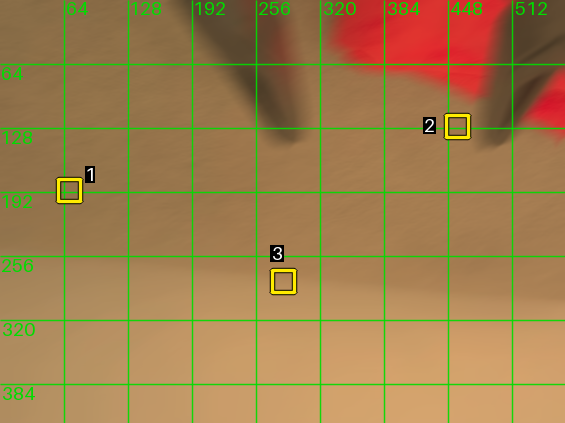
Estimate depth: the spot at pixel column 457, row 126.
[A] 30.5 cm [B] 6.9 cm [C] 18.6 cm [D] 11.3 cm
[A]
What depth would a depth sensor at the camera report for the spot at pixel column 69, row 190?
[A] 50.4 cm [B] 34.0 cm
[B]
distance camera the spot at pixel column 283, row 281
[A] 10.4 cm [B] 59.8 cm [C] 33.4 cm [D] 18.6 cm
[B]
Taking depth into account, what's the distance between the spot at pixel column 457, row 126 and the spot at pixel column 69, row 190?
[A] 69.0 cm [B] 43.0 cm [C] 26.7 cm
[C]
